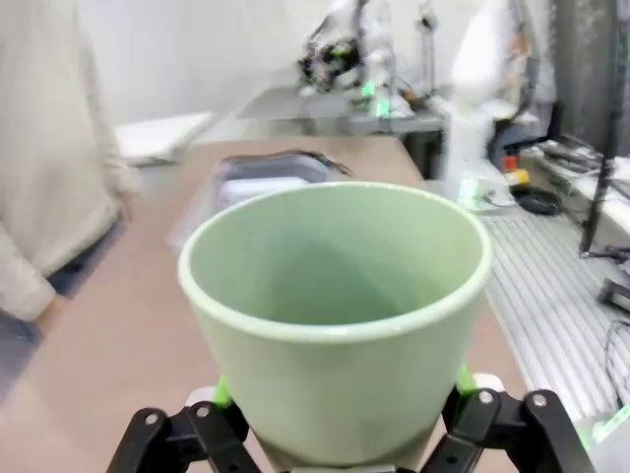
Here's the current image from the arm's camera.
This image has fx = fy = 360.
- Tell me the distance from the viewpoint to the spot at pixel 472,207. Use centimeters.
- 88.3 centimeters.
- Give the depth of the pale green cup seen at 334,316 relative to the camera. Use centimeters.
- 14.1 centimeters.
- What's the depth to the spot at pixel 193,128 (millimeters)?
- 1291 millimeters.
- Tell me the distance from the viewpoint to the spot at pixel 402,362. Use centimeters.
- 6.5 centimeters.
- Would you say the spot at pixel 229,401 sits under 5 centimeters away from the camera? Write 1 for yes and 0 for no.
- 0
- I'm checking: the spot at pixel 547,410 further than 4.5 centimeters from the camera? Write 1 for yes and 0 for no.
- 1
